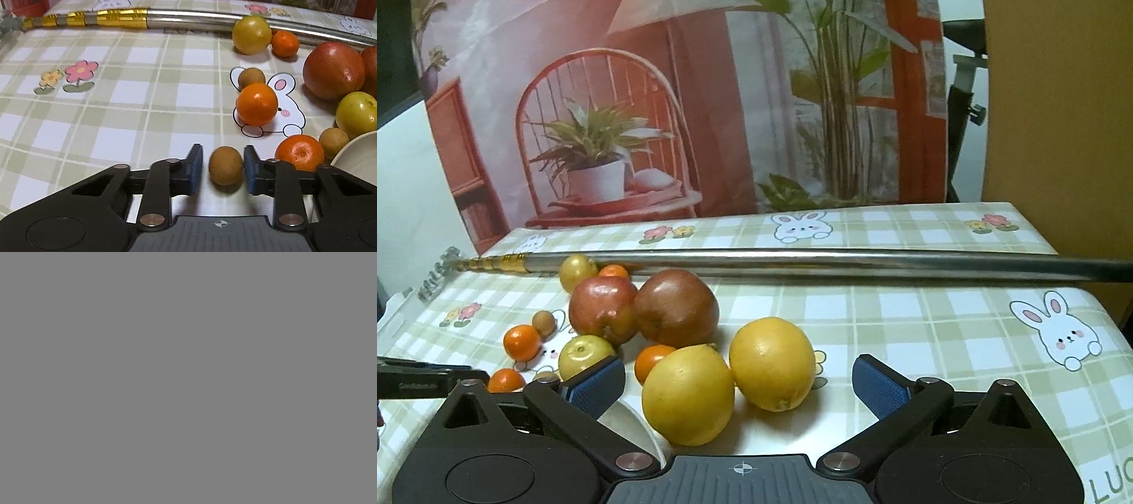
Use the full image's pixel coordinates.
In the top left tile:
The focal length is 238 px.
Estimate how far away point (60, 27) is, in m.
0.302
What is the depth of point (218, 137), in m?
0.199
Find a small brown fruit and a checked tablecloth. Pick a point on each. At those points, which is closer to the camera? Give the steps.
Small brown fruit: at (225, 165), depth ~ 15.3 cm
Checked tablecloth: at (115, 101), depth ~ 21.4 cm
Compare the depths: 15.3 < 21.4
Answer: small brown fruit
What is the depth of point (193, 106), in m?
0.220
